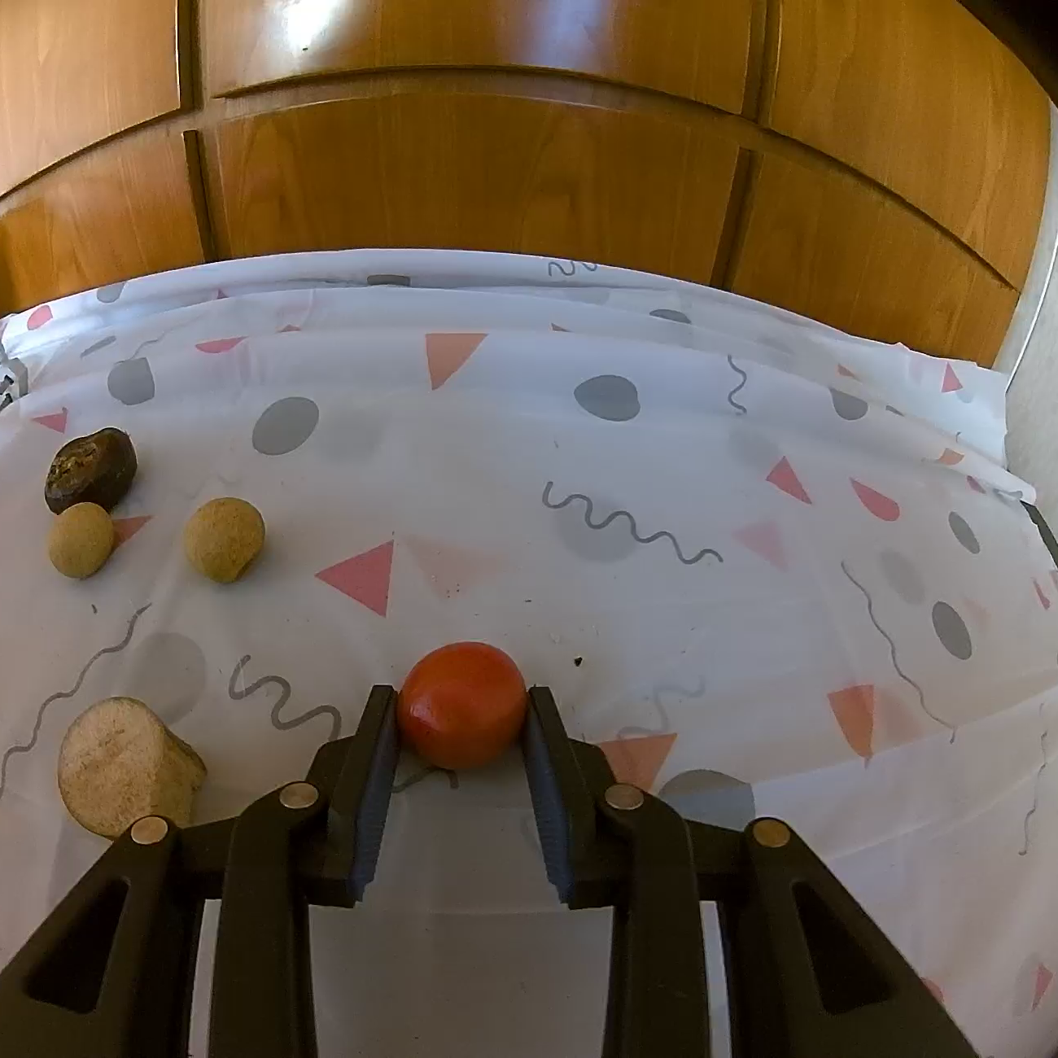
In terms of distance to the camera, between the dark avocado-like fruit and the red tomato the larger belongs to the dark avocado-like fruit.
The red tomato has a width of 1.2 inches.
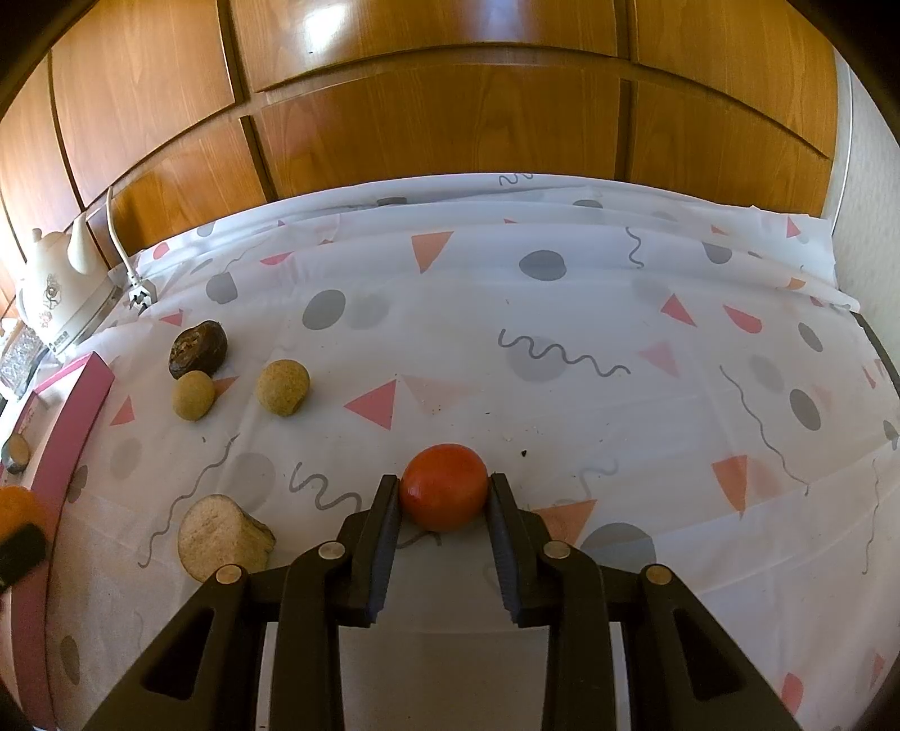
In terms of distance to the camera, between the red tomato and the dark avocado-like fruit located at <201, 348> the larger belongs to the dark avocado-like fruit.
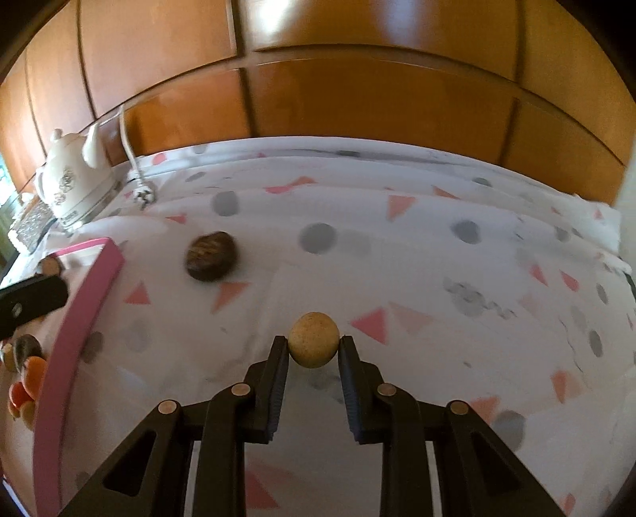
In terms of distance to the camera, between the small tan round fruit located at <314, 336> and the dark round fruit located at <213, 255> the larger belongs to the dark round fruit.
